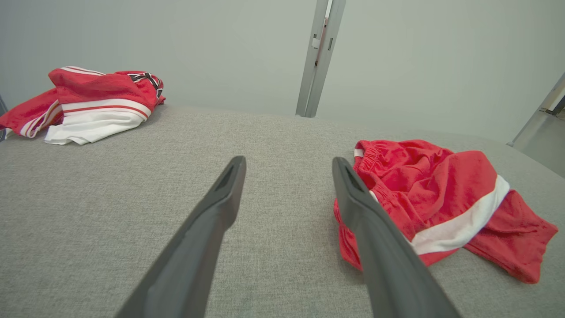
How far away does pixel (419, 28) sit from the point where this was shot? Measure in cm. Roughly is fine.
65 cm.

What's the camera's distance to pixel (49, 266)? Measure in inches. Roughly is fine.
6 in.

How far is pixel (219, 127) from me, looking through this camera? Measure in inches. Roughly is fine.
14 in.

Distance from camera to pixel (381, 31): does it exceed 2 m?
No.

